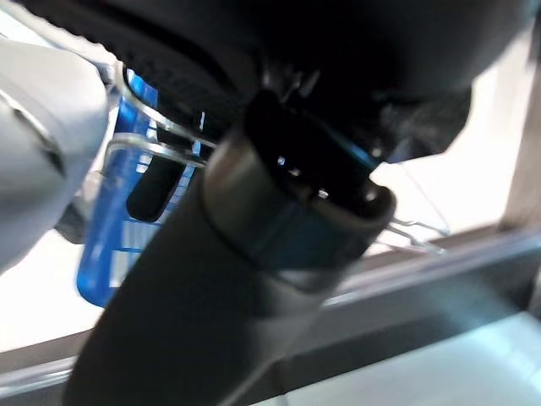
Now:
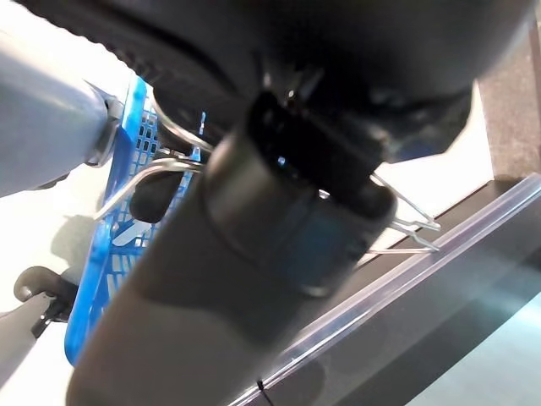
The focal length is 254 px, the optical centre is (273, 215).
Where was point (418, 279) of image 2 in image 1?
[405, 280]
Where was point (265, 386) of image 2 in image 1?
hidden
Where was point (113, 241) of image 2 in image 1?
hidden
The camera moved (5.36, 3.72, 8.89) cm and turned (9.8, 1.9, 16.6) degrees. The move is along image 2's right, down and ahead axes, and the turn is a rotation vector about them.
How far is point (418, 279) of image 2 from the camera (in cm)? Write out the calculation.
Match in image 1: (405, 280)
Lens distortion: small
Without the rotation = (405, 280) rotated by (-9.8, -1.9, -16.6) degrees = (420, 285)
Parallax in y = 285 - 279 = 6 px, too small to triangulate
Estimated depth ~ 51.1 cm
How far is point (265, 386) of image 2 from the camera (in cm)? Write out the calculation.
Match in image 1: hidden, so can't triangulate
Estimated depth ~ 44.9 cm
